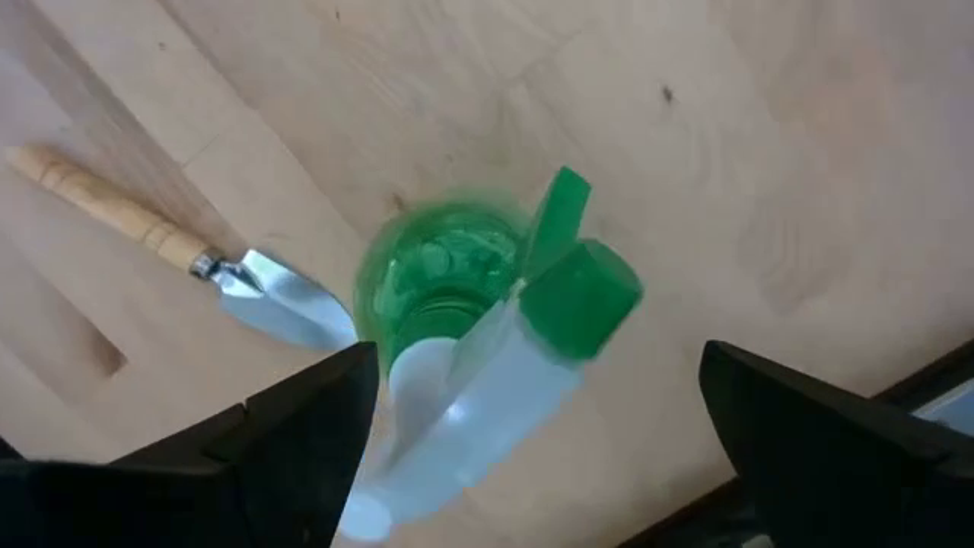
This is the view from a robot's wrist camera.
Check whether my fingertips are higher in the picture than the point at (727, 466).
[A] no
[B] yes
[B] yes
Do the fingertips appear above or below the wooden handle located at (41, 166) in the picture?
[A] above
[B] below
[B] below
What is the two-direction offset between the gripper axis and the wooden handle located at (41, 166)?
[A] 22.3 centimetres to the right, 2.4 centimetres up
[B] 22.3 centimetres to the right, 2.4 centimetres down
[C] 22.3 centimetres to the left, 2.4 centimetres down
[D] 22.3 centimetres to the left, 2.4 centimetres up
[D] 22.3 centimetres to the left, 2.4 centimetres up
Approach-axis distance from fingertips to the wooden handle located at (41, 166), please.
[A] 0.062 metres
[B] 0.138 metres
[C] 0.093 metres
[B] 0.138 metres
